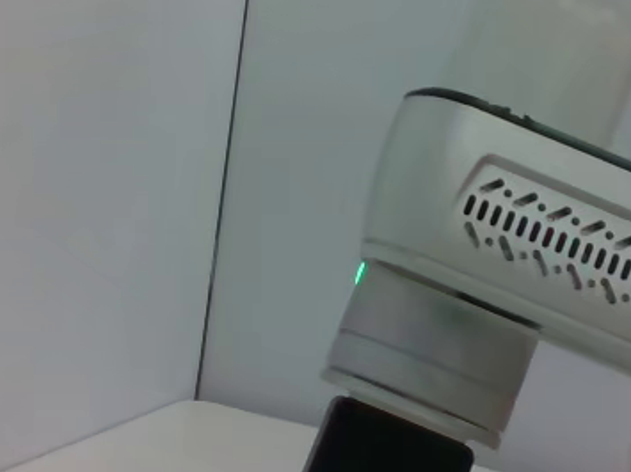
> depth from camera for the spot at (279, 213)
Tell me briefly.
About 99.3 cm from the camera.
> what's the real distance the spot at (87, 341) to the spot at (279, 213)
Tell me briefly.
Estimated: 23.4 cm.
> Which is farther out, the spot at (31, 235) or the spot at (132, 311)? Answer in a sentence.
The spot at (132, 311), it's more distant.
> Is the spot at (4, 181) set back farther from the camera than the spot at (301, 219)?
no
